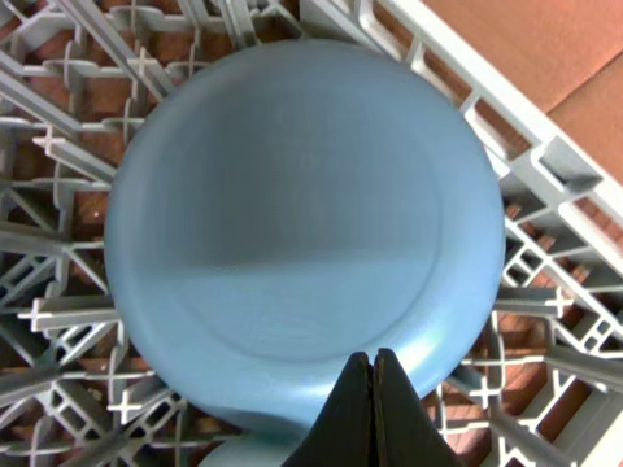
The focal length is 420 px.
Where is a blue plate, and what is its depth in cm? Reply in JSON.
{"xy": [305, 225], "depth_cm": 17.6}
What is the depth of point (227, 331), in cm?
16.8
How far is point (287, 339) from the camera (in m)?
0.168
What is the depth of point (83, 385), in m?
0.244
